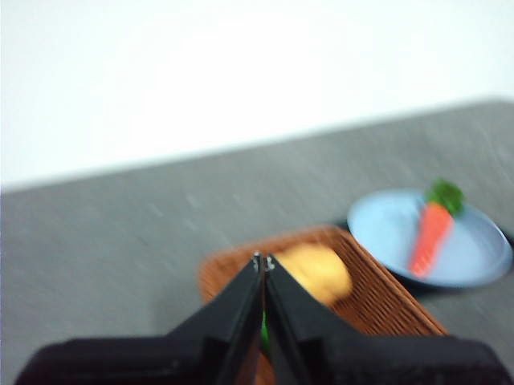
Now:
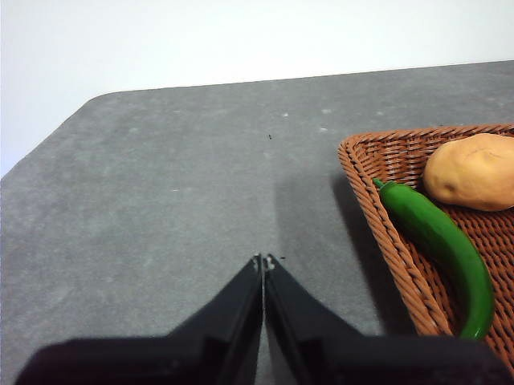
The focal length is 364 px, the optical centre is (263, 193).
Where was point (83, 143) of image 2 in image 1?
out of view
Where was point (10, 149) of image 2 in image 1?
out of view
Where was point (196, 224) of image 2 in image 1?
hidden
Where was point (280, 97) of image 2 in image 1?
[153, 189]
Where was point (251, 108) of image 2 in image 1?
[125, 207]
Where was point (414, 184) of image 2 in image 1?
hidden
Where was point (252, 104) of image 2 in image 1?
[126, 202]
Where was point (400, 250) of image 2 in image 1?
hidden
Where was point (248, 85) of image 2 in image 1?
[120, 176]
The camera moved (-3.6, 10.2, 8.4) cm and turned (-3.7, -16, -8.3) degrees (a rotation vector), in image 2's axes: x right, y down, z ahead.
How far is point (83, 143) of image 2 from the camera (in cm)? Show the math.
In image 1: out of view, so can't triangulate
Estimated depth: about 53.4 cm
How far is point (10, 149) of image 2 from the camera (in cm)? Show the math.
In image 1: out of view, so can't triangulate
Estimated depth: about 73.7 cm
